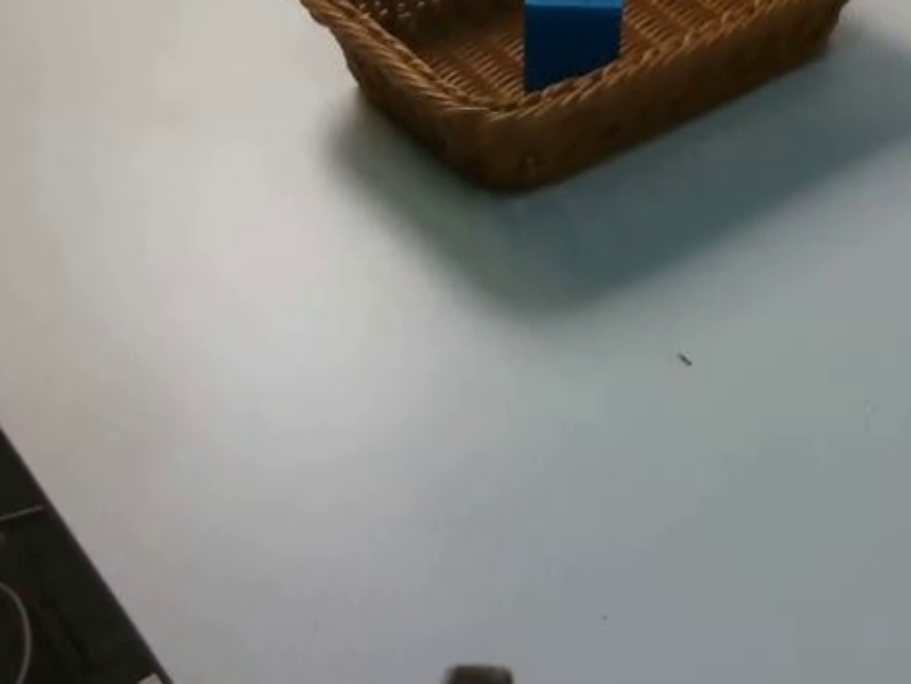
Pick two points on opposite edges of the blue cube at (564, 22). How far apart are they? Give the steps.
Actual span ≈ 4.8 cm
Edge pixels: (525, 22), (620, 22)
Span in the image = 620 - 525 = 95 px
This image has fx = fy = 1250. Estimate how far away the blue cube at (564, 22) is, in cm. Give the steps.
Depth = focal length × actual span / span in the image = 1250 × 4.8 / 95 = 63.2 cm
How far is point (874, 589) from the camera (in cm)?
47.6
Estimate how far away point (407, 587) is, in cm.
47.1
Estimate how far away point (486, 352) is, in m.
0.558
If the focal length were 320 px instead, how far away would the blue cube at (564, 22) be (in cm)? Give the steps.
Depth = focal length × actual span / span in the image = 320 × 4.8 / 95 = 16.2 cm
